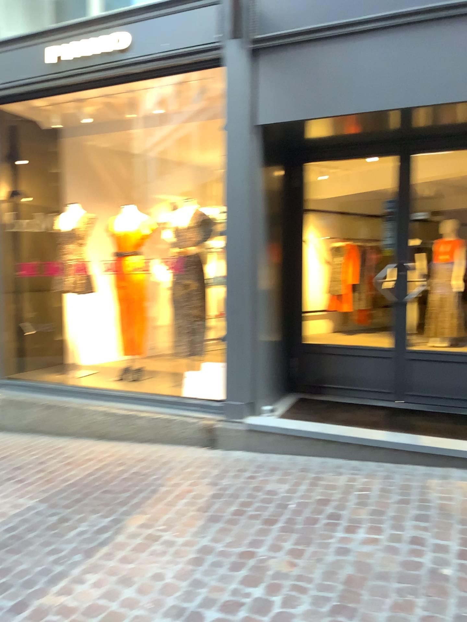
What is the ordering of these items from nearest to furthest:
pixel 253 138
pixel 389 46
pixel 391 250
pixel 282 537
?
pixel 282 537 < pixel 389 46 < pixel 253 138 < pixel 391 250

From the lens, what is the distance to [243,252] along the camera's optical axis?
155 inches

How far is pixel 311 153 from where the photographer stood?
14.1 feet

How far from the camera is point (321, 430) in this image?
144 inches

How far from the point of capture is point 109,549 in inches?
102

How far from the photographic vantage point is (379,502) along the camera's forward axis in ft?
9.49

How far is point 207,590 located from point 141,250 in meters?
3.26

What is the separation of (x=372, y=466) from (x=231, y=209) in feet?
6.89

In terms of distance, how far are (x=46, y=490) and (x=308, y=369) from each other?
2.48 metres

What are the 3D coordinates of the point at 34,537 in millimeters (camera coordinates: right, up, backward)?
(-1071, -1257, -2781)

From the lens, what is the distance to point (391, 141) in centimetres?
409

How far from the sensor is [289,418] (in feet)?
12.9

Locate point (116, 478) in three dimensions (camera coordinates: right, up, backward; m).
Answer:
(-0.80, -1.20, -3.55)

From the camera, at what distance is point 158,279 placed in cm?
484

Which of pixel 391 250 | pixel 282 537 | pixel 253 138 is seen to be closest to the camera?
pixel 282 537

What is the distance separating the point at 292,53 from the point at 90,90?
6.24 ft

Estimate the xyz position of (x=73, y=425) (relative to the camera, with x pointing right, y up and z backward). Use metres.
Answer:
(-1.44, -1.09, -4.64)

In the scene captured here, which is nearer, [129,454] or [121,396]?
[129,454]

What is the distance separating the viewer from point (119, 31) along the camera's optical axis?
167 inches

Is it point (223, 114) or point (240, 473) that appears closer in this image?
point (240, 473)

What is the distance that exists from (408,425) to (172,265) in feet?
7.95

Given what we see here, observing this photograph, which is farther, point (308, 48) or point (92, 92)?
point (92, 92)

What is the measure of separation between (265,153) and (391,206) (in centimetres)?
124
